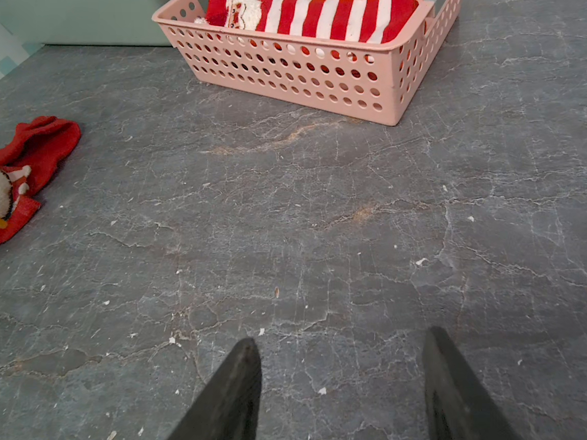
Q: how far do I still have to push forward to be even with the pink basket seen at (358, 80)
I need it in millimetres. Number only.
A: 225
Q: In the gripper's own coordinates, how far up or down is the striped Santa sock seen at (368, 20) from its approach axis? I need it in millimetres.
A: 58 up
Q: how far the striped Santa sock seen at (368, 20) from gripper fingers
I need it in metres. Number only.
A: 0.327
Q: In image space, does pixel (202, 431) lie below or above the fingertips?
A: below
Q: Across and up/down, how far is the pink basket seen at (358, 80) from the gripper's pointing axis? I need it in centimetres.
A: 1.7 to the right; 2.2 up
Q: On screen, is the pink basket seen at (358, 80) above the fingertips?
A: yes
